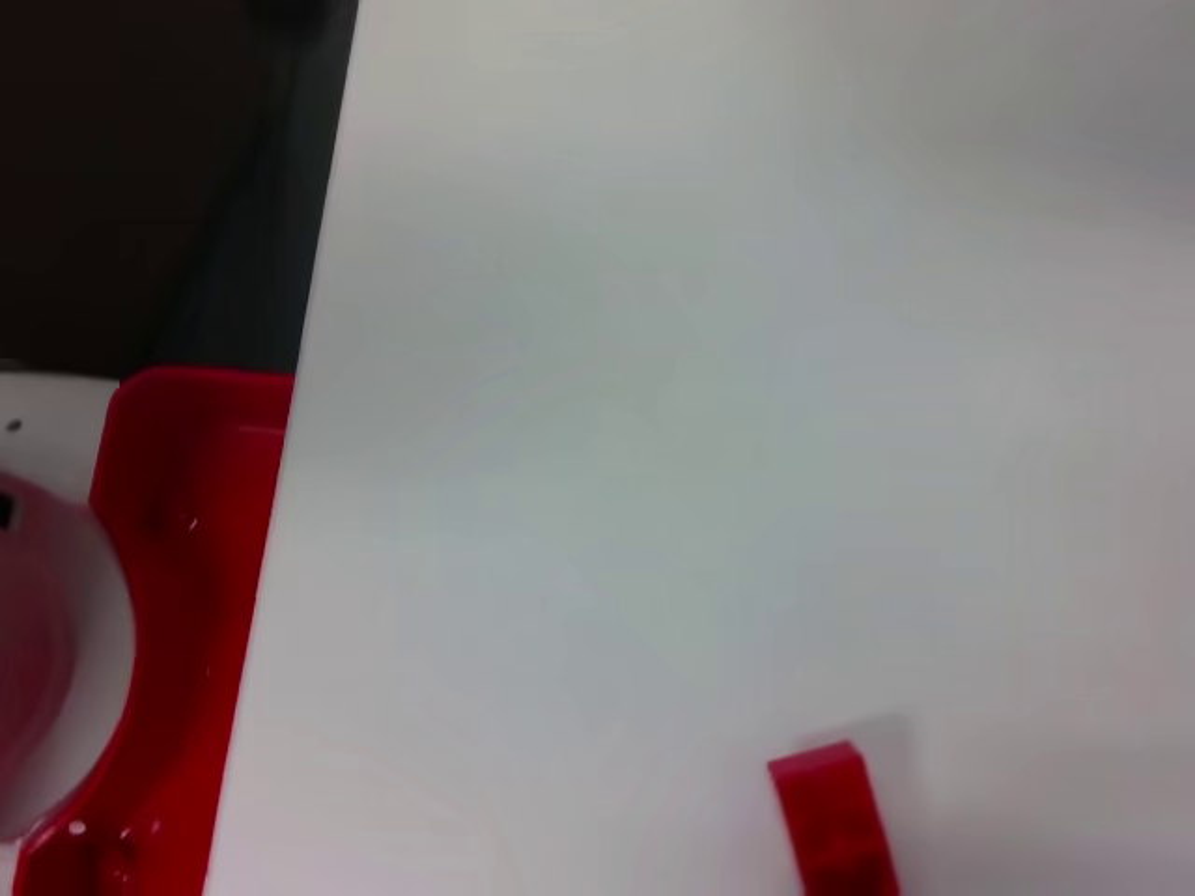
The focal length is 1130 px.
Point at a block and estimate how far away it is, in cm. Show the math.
Pixel: (835, 818)
Edge pixels: (790, 840), (880, 814)
Apparent span = sqrt((880 - 790)^2 + (840 - 814)^2) = 94 px
Actual span ≈ 1.6 cm
Distance from the camera = focal length * actual span / apparent span = 1130 * 1.6 / 94 = 19.2 cm
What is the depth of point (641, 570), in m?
0.218
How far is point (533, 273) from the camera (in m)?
0.237
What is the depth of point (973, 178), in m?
0.234
